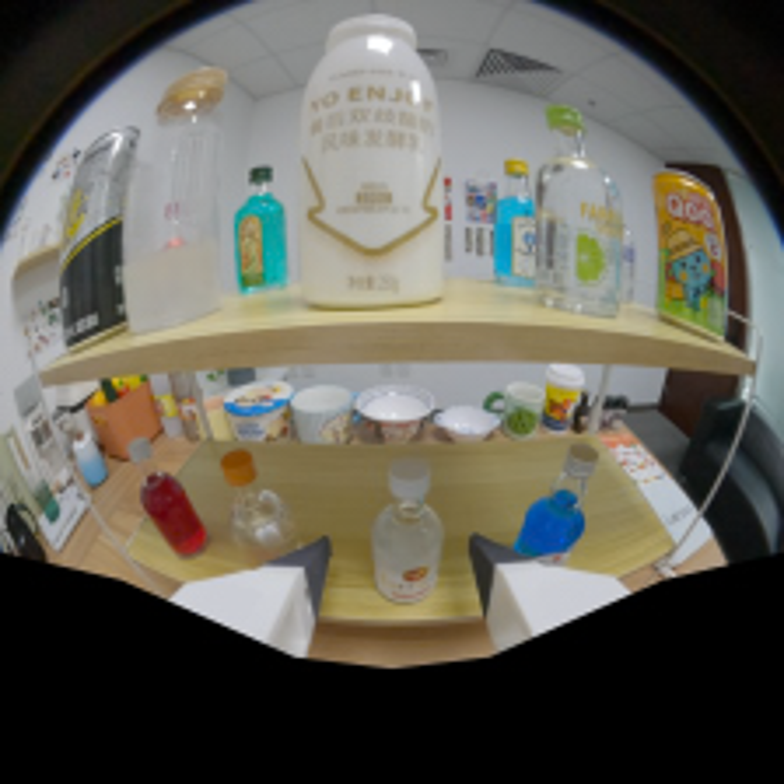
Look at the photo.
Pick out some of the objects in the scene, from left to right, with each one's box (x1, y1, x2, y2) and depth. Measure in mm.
1. red liquid bottle: [130, 438, 206, 556]; 152 mm
2. clear bottle with orange cap: [220, 448, 301, 556]; 144 mm
3. white yogurt bottle: [224, 382, 294, 441]; 515 mm
4. blue liquid bottle: [234, 168, 287, 294]; 172 mm
5. white mug: [290, 385, 354, 444]; 533 mm
6. white bowl: [354, 385, 434, 441]; 600 mm
7. clear bottle with white cap: [371, 458, 444, 602]; 135 mm
8. white bowl: [434, 406, 500, 441]; 622 mm
9. blue liquid bottle: [494, 161, 536, 287]; 161 mm
10. blue liquid bottle: [514, 444, 598, 564]; 141 mm
11. clear bottle with green cap: [536, 105, 623, 318]; 77 mm

